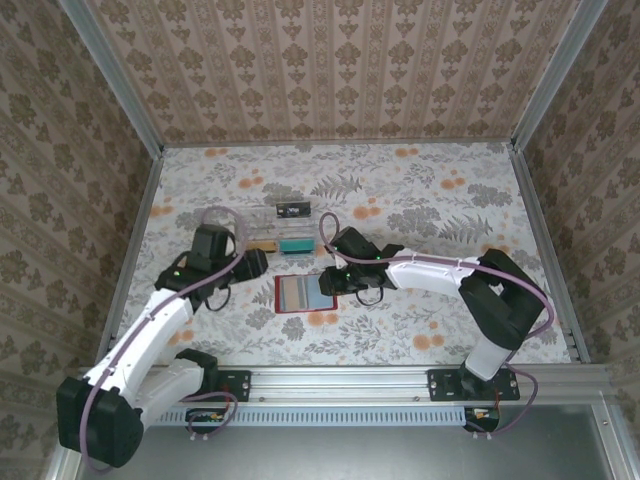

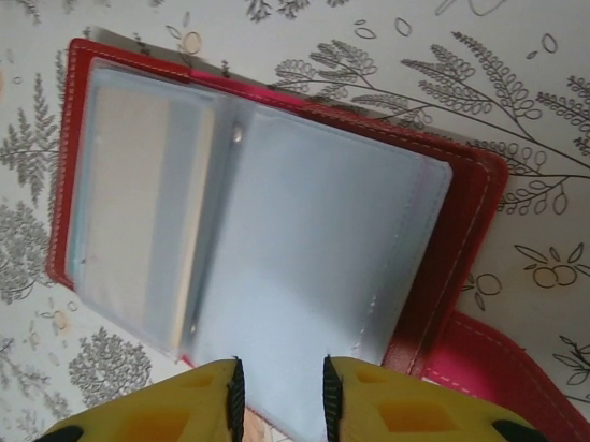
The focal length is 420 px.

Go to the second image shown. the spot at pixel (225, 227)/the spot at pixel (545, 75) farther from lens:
The spot at pixel (225, 227).
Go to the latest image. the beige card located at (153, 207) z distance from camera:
5.7in.
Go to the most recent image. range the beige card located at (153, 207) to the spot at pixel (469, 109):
4.1in.
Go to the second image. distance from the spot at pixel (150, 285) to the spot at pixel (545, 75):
5.3in.
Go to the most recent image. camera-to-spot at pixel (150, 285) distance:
5.9in.
